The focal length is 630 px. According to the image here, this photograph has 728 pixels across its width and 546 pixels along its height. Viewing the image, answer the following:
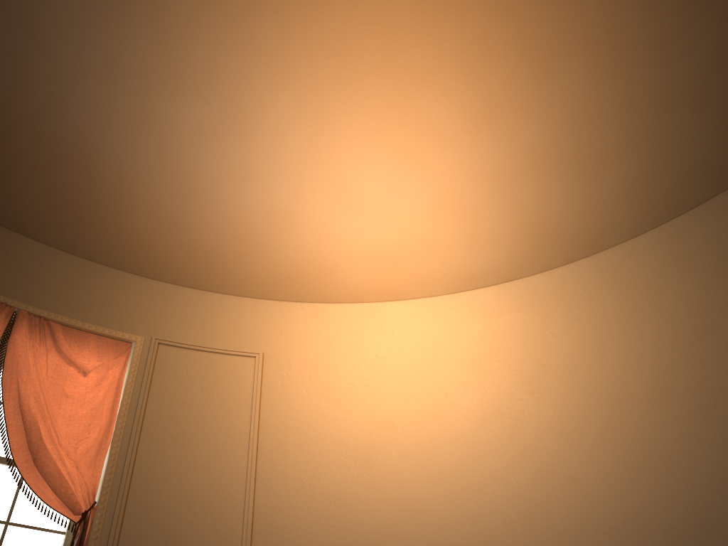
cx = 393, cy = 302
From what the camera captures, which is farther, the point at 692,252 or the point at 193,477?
the point at 692,252

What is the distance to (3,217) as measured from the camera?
12.4 ft

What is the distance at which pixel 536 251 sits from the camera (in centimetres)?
438

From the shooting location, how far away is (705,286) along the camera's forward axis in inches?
152

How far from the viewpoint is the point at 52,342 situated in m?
3.64

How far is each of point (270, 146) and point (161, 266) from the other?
1231 mm

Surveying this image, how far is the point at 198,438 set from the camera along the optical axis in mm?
3667

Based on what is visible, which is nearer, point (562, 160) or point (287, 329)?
point (562, 160)

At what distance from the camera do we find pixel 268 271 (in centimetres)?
431

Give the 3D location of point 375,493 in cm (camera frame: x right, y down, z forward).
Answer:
(-10, 111, 365)

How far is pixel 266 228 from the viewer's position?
4022 mm

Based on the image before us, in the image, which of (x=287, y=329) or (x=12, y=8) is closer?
(x=12, y=8)

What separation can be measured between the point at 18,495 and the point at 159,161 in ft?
6.31

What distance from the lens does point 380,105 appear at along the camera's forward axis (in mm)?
3436

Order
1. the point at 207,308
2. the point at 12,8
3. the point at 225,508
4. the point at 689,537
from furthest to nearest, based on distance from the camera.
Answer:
the point at 207,308
the point at 225,508
the point at 689,537
the point at 12,8

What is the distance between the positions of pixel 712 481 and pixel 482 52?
2.52 meters

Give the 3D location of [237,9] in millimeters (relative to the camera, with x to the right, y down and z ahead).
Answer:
(-737, -1389, 2993)

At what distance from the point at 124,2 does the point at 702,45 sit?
2.91 meters

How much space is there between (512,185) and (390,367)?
143 centimetres

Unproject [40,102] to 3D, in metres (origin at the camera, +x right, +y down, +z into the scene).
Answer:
(-1.82, -1.03, 3.26)

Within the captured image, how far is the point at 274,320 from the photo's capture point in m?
4.41

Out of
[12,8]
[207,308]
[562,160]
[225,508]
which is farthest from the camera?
[207,308]

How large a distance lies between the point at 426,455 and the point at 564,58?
93.2 inches
